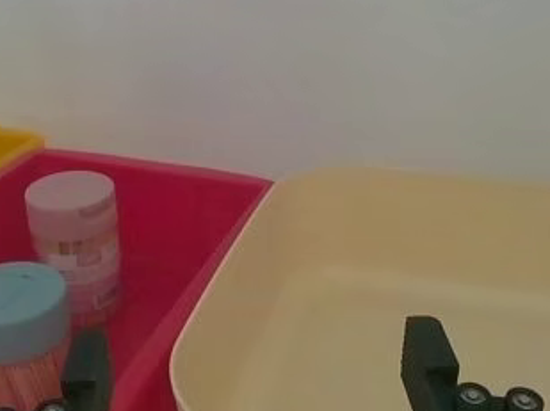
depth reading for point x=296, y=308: 16.8 inches
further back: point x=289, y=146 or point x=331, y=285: point x=289, y=146
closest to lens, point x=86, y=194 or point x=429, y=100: point x=86, y=194
